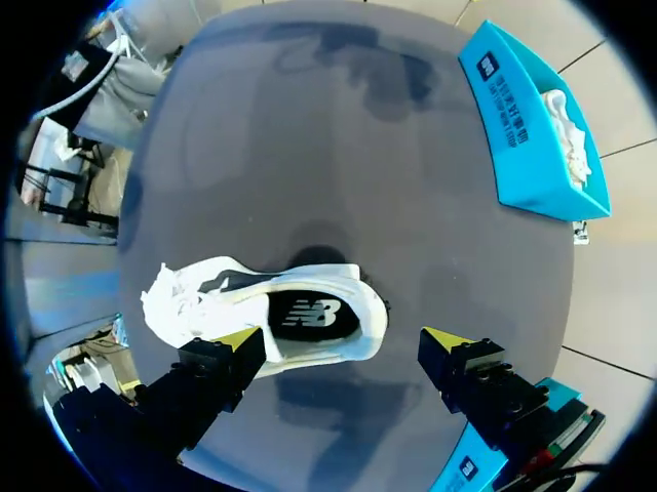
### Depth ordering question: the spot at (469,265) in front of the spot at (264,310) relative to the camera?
no

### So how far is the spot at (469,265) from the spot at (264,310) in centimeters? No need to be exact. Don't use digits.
twenty-seven centimetres

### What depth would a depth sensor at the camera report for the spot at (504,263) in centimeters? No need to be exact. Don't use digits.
twenty-eight centimetres

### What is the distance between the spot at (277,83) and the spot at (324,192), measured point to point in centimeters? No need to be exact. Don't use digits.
twenty-one centimetres

